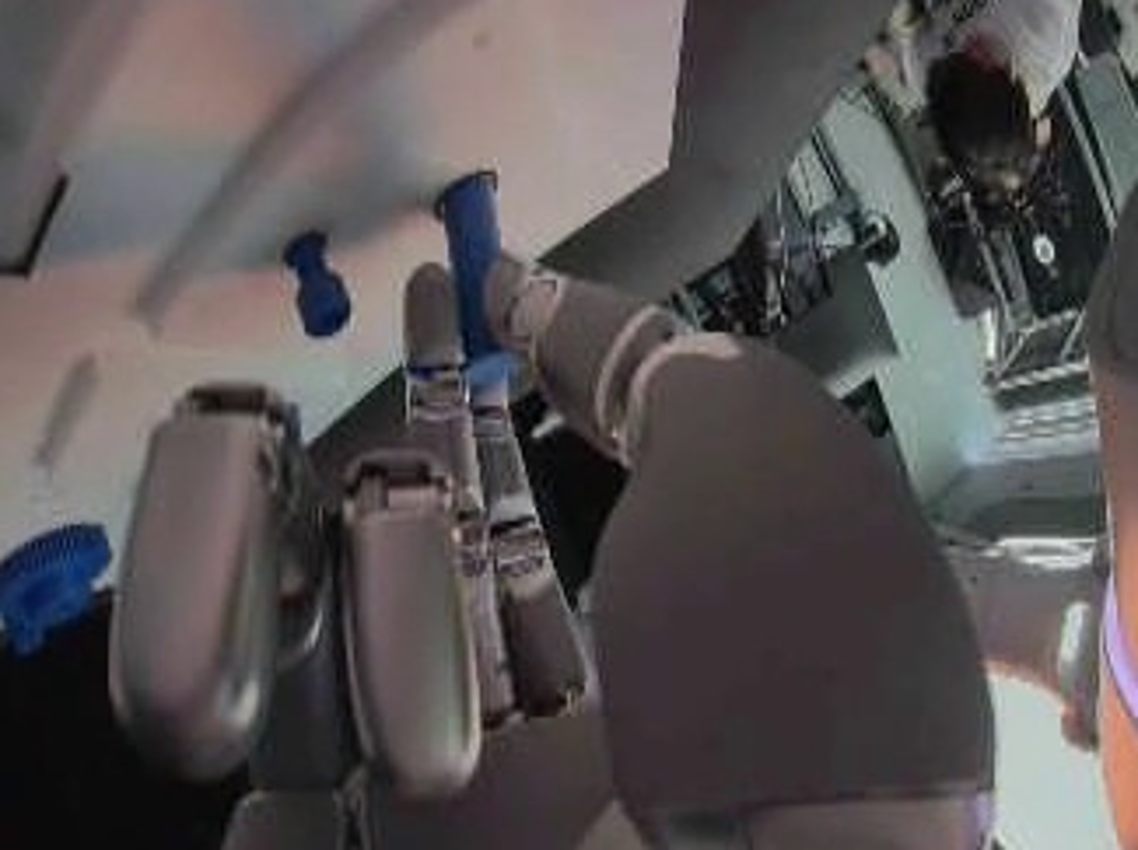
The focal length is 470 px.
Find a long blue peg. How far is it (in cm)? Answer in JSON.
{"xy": [470, 260], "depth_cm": 12.5}
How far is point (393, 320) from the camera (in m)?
0.191
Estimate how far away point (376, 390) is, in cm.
26.3
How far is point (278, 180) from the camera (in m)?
0.083
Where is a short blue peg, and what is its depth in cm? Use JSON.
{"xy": [316, 281], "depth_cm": 10.1}
